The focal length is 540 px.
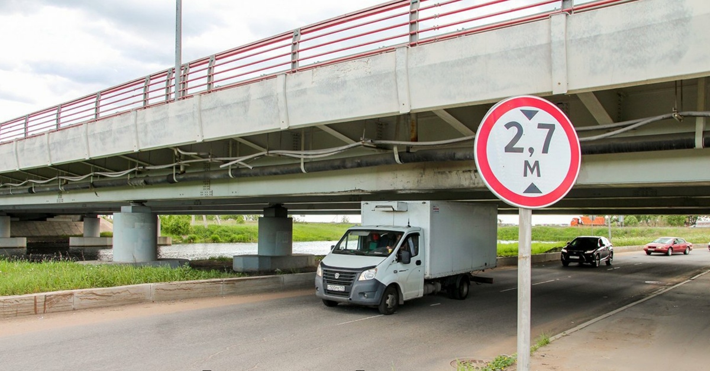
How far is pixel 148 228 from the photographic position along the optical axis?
23.0 metres

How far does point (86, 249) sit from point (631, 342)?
4739 centimetres

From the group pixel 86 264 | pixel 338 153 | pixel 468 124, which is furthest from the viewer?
pixel 86 264

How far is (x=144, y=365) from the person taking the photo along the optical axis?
7.23 metres

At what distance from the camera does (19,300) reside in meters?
10.4

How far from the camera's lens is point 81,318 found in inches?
416

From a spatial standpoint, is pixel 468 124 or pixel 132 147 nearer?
pixel 468 124

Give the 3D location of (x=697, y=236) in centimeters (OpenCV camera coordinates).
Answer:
(4492, 663, 7044)

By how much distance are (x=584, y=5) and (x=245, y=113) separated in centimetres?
753

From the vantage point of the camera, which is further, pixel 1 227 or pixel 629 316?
pixel 1 227

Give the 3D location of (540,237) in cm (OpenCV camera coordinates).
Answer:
(2605, 735, 7550)

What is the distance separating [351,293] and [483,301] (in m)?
4.58

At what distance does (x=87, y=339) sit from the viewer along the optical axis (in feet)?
28.8

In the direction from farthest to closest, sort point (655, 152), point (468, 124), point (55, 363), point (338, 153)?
1. point (338, 153)
2. point (468, 124)
3. point (655, 152)
4. point (55, 363)

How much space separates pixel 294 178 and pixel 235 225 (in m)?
61.3

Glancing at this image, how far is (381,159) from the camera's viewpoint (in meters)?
12.4

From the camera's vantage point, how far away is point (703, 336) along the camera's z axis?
394 inches

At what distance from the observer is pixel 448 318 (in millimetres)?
11914

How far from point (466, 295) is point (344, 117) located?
7.09 metres

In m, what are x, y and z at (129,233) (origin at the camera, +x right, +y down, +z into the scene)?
(-9.42, 2.02, 22.48)

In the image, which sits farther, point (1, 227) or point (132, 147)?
point (1, 227)

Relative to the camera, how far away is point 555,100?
10203 millimetres

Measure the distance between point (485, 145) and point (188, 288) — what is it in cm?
1124
